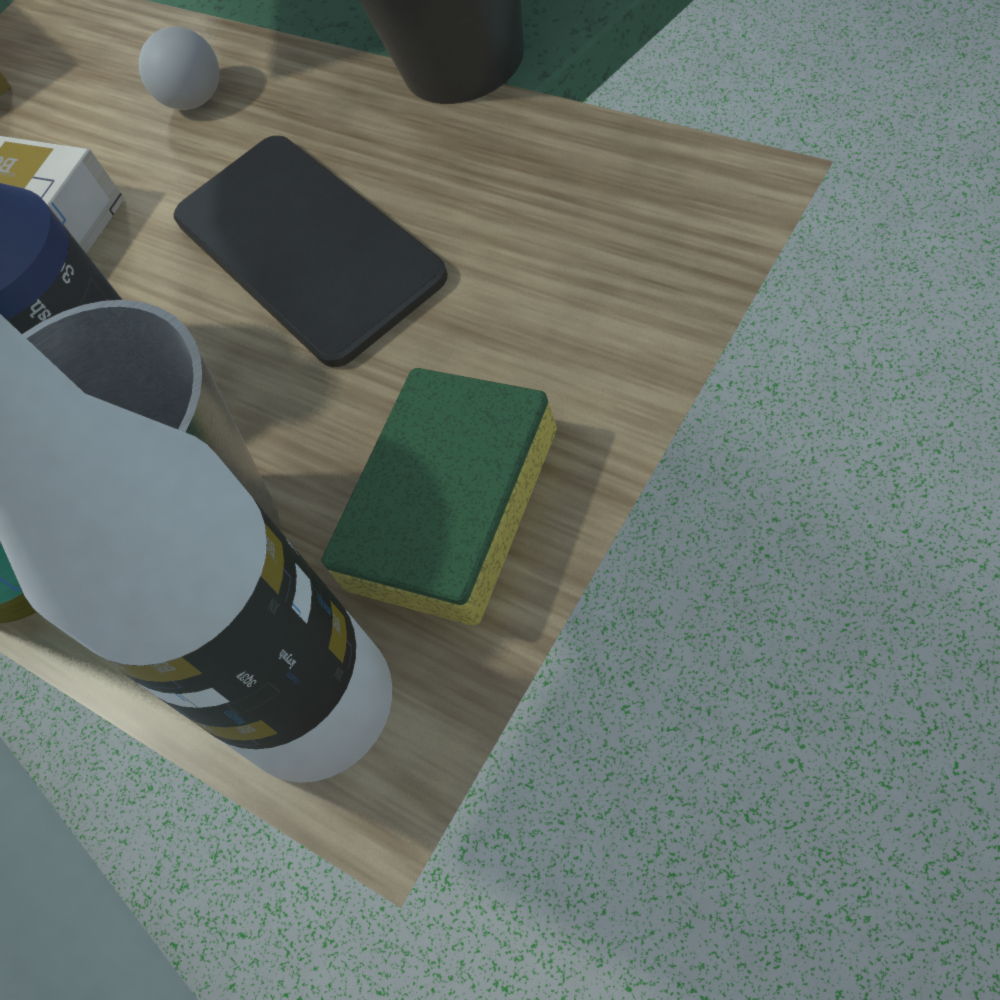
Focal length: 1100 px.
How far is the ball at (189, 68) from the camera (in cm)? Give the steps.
Actual size ~ 3.9 cm
Edge pixels: (139, 68), (218, 68)
Size in pixels = 218 - 139 = 79 px
Depth = focal length * actual size / size in pixels = 1100 * 3.9 / 79 = 54.3 cm
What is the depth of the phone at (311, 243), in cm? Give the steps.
Actual size ~ 7.2 cm
Edge pixels: (257, 301), (359, 194)
Size in pixels = sqrt((359 - 257)**2 + (301 - 194)**2) = 148 px
Depth = focal length * actual size / size in pixels = 1100 * 7.2 / 148 = 53.5 cm
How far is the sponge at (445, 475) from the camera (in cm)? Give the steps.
Actual size ~ 9.3 cm
Edge pixels: (395, 604), (484, 380)
Size in pixels = sqrt((484 - 395)**2 + (604 - 380)**2) = 241 px
Depth = focal length * actual size / size in pixels = 1100 * 9.3 / 241 = 42.4 cm
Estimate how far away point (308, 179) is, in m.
0.529
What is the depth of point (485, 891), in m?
1.140
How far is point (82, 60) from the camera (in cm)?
63.5
